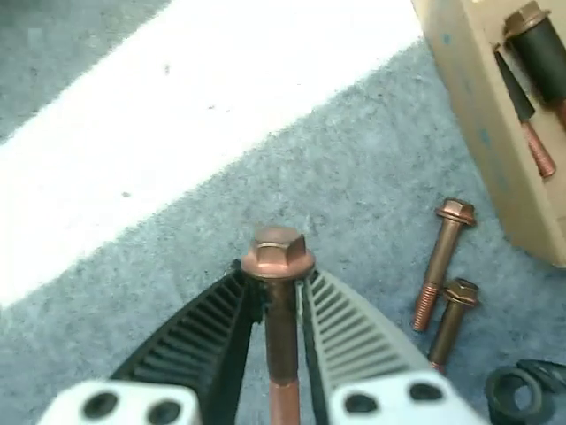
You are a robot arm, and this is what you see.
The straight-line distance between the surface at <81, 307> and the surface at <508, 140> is 243 mm.
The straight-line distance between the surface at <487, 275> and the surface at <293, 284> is 146 mm.
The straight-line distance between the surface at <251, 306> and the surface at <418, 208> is 129 mm.
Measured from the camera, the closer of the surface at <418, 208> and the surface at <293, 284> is the surface at <293, 284>.
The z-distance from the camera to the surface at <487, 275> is 218 mm.
